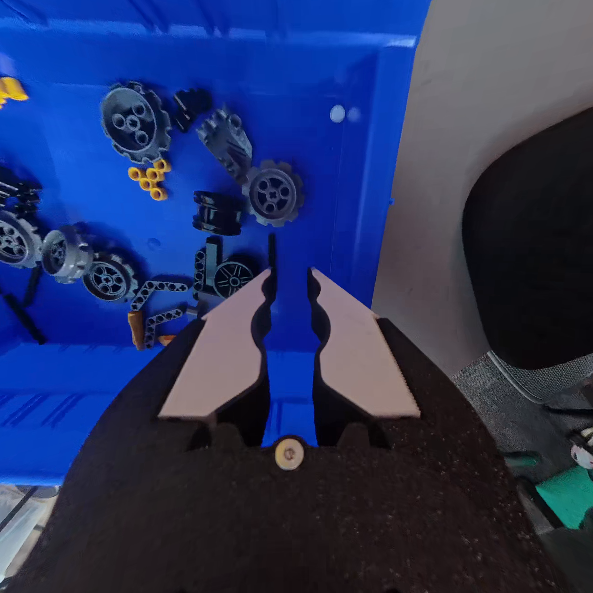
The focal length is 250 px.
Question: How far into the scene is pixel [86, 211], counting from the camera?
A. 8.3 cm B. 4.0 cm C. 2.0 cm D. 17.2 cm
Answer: D. 17.2 cm

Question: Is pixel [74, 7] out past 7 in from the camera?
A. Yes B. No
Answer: B. No

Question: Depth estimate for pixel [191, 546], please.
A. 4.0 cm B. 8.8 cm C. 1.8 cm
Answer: A. 4.0 cm

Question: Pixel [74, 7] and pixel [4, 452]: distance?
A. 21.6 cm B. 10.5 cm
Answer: A. 21.6 cm

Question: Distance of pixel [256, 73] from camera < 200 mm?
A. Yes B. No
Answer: A. Yes

